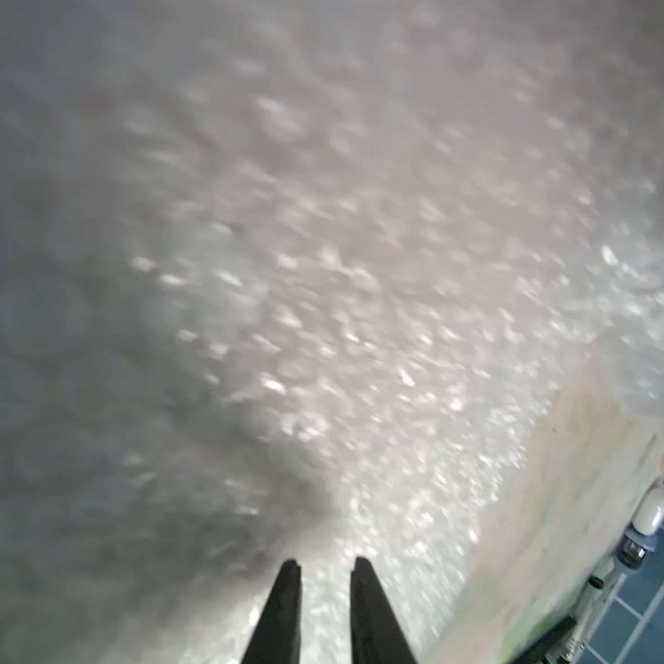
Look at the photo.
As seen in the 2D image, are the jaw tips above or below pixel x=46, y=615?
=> above
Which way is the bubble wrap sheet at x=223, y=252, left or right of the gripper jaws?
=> left
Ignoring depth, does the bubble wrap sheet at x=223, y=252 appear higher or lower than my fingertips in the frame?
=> higher
